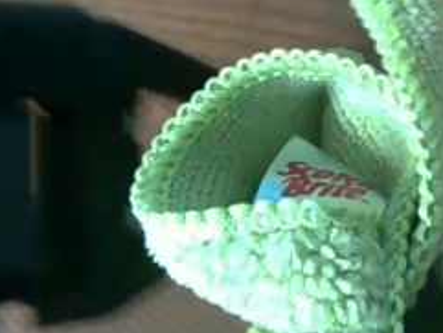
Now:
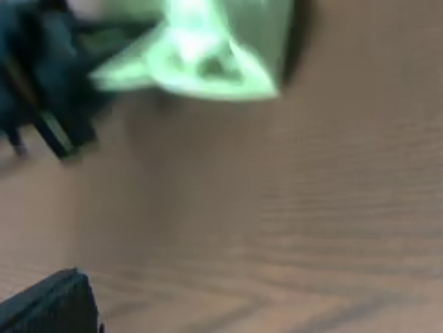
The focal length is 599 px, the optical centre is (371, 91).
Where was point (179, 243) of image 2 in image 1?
out of view
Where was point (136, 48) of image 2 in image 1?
[253, 196]
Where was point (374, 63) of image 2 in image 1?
out of view
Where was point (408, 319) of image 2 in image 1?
out of view
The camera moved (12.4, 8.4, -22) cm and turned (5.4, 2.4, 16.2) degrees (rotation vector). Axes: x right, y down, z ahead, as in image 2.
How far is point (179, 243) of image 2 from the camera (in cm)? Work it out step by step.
Match in image 1: out of view, so can't triangulate
Depth ≈ 39.9 cm
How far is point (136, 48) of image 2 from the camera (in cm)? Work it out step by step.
Match in image 1: (253, 196)
Lens distortion: small
Without the rotation = (253, 196) rotated by (-5.4, -2.4, -16.2) degrees = (267, 289)
Disparity in y = 289 - 48 = 241 px
Pixels from centre = 289 - 91 = 198 px
Depth = (focal length · move down - pixels from centre · move ahead) / disparity = (599 · 8.4 - 198 · (-22)) / 241 = (5031.6 - (-4356)) / 241 = 9387.6 / 241 = 39.0 cm
